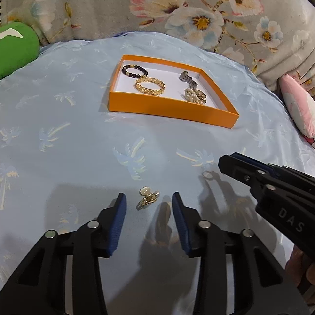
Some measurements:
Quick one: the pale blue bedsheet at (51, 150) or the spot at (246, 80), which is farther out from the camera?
The spot at (246, 80)
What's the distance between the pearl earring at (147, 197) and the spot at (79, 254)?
Approx. 8.6 cm
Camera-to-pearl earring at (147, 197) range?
Approx. 13.3 cm
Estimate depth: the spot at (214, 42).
Approx. 43.6 cm
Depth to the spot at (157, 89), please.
Approx. 26.1 cm
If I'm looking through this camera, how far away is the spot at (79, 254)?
Approx. 5.1 cm
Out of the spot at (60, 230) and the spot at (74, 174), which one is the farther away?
The spot at (74, 174)
